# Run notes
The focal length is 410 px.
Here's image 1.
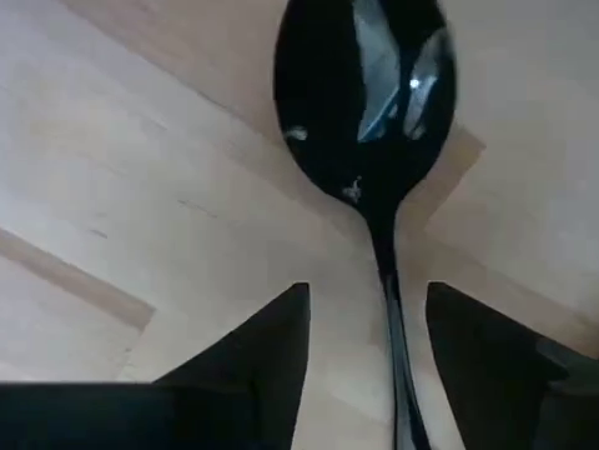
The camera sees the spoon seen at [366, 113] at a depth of 9.1 cm.
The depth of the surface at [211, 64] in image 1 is 9.3 cm.
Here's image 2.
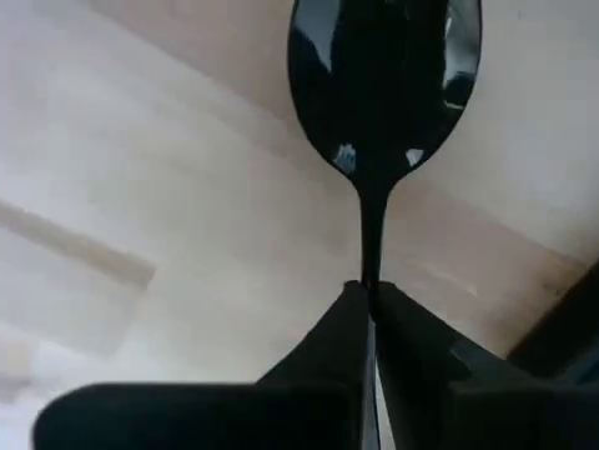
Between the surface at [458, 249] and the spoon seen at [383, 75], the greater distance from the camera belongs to the surface at [458, 249].
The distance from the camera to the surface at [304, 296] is 13.4 cm.
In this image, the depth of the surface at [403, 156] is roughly 9.3 cm.
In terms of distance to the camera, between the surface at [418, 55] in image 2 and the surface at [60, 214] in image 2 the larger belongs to the surface at [60, 214] in image 2.
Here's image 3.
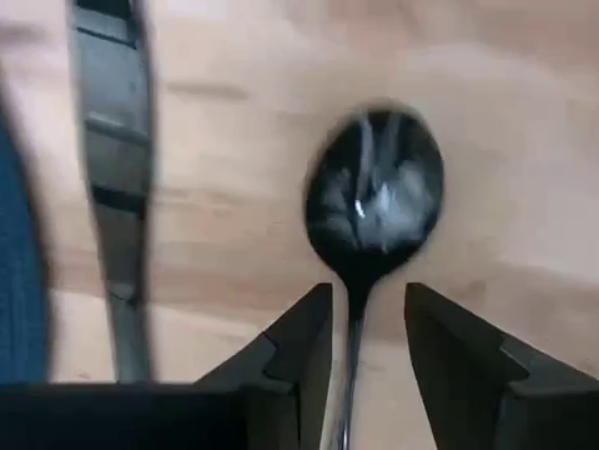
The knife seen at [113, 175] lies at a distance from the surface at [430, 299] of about 9.8 cm.
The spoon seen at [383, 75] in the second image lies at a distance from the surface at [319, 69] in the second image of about 1.4 cm.
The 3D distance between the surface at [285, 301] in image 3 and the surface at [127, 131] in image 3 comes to 7.1 cm.
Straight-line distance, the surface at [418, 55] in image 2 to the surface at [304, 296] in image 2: 8.1 cm.
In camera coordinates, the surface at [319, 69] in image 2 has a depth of 8.8 cm.
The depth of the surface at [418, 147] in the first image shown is 9.4 cm.
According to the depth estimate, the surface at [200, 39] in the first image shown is 9.1 cm from the camera.
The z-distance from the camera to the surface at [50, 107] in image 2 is 10.7 cm.
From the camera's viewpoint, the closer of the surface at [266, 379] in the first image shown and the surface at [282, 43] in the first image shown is the surface at [266, 379] in the first image shown.
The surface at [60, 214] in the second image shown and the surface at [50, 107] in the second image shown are 3.1 cm apart.
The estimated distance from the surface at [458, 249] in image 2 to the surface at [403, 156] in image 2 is 4.8 cm.
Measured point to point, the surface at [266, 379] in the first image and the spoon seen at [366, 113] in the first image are 6.1 cm apart.
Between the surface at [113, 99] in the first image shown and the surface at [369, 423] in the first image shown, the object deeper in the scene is the surface at [369, 423] in the first image shown.
